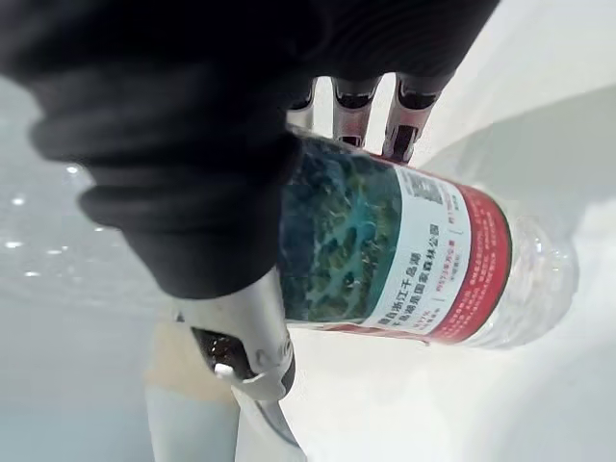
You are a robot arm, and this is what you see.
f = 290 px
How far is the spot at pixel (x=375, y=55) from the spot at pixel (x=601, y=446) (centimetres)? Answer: approx. 13.8 cm
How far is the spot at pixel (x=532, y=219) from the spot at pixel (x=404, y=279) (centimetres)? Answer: approx. 7.6 cm
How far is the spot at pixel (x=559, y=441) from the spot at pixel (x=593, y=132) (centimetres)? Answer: approx. 11.7 cm
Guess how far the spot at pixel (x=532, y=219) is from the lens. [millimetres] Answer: approx. 122 mm
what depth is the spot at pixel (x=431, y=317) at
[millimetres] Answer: approx. 101 mm
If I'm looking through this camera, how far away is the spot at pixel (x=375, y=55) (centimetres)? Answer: approx. 6.0 cm
